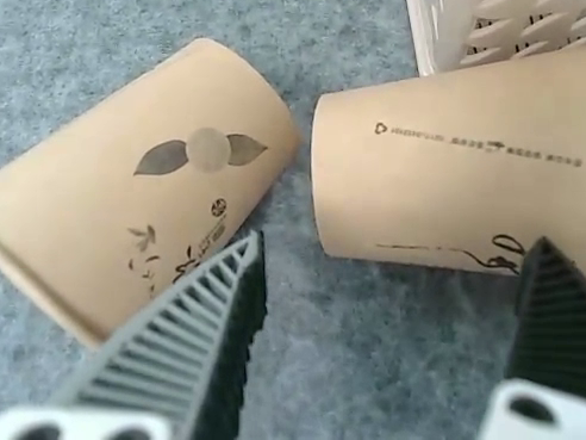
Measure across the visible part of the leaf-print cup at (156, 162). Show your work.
True size ≈ 8.3 cm
Endpoints: (9, 279), (262, 79)
Size in the image = √((262 − 9)² + (279 − 79)²) = 323 px
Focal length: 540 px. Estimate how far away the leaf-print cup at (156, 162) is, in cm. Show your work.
Distance = focal length × true size ÷ size in the image = 540 × 8.3 ÷ 323 = 13.9 cm
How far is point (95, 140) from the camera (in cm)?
14.2
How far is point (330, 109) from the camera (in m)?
0.145
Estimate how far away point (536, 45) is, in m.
0.165
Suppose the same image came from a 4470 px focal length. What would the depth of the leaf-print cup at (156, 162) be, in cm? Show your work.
Distance = focal length × true size ÷ size in the image = 4470 × 8.3 ÷ 323 = 114.9 cm
